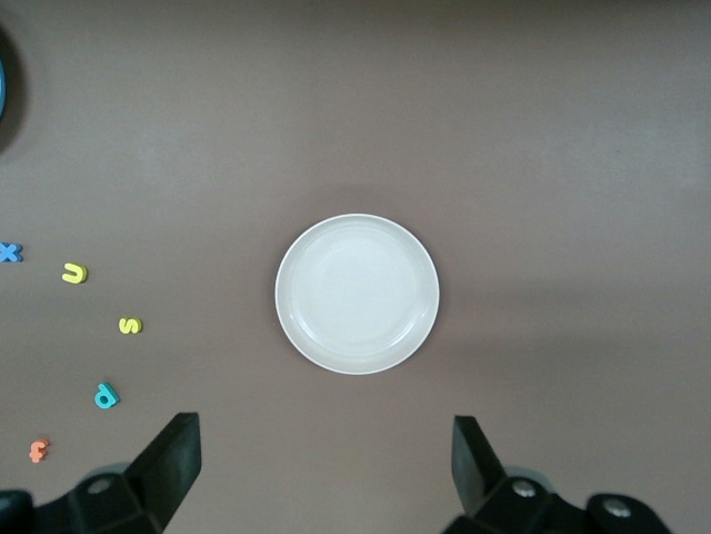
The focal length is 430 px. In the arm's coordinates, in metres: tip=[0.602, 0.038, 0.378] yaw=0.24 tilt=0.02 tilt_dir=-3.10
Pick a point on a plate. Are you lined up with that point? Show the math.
Plate: at (357, 292)
Spot straight below the gripper: (352, 283)
Error right in the image ≈ 0.007 m
Error up in the image ≈ -0.011 m
Image right, in the arm's axes = (cos(yaw), sin(yaw)) = (cos(0.24), sin(0.24)) = (0.971, 0.238)
Image up, in the arm's axes = (-sin(yaw), cos(yaw)) = (-0.238, 0.971)
Move = error right · image right + error up · image up = 0.007 · (0.971, 0.238) + (-0.011) · (-0.238, 0.971) = (0.009, -0.009) m
Target = tip + move = (0.602, 0.038) + (0.009, -0.009) = (0.611, 0.029) m
Length of the move = √(0.009² + (-0.009)²) = 0.013 m
Lined up (within 0.02 m)? 0.013 < 0.02, so yes
